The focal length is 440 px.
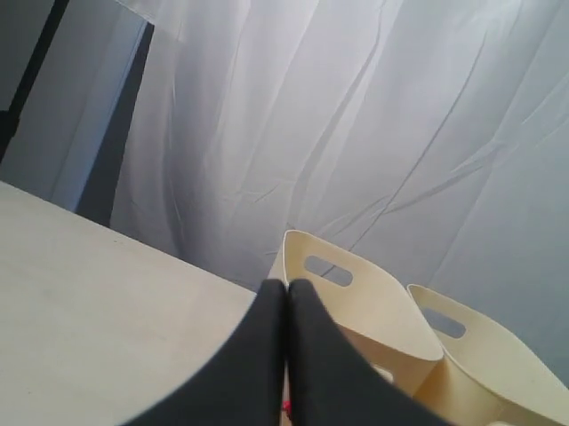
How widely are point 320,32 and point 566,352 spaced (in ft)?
2.501

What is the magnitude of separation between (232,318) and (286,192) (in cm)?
28.6

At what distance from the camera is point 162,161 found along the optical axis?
3.062ft

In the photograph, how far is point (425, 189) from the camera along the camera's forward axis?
2.638ft

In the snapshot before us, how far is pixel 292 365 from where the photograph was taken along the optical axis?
0.302ft

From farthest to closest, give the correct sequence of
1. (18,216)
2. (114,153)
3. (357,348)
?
1. (114,153)
2. (18,216)
3. (357,348)

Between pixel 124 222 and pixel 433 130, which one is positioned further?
pixel 124 222

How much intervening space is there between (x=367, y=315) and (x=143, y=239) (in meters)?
0.591

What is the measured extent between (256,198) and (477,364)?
0.451m

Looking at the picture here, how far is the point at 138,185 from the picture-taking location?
95.8cm

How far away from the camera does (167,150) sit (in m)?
0.919

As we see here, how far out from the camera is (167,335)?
507 millimetres

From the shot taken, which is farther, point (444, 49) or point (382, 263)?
point (382, 263)

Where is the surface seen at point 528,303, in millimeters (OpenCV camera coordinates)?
(462, 208, 834)

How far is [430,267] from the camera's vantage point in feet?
2.723

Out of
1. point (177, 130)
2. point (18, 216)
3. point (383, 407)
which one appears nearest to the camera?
point (383, 407)

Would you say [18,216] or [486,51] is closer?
[18,216]

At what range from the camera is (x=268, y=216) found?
83.4cm

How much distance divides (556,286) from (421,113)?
0.415m

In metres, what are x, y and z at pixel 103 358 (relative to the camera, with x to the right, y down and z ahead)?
(-0.175, 0.161, 0.429)

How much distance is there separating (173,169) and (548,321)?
794 millimetres

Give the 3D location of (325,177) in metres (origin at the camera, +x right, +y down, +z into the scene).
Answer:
(0.079, -0.028, 0.809)

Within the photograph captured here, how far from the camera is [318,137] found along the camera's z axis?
0.797 metres
